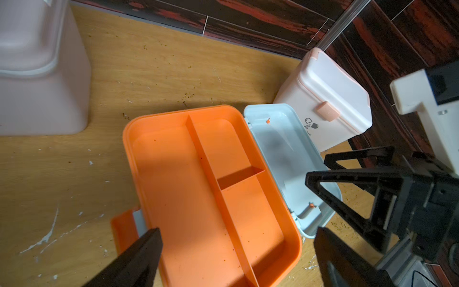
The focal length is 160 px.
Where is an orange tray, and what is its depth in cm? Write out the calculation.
Location: (211, 197)
Endpoints: (145, 219), (274, 181)
Apparent size = sqrt((274 - 145)^2 + (219 - 181)^2) = 134 px
Real size: about 15.6 cm
Distance = focal length * real size / apparent size = 160 * 15.6 / 134 = 18.6 cm
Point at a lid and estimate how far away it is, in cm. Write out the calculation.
Location: (322, 77)
Endpoints: (301, 64), (369, 126)
Apparent size = sqrt((369 - 301)^2 + (126 - 64)^2) = 92 px
Real size: about 21.0 cm
Distance = focal length * real size / apparent size = 160 * 21.0 / 92 = 36.5 cm
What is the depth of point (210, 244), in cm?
18.1
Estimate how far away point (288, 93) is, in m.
0.398
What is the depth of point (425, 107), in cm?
13.0
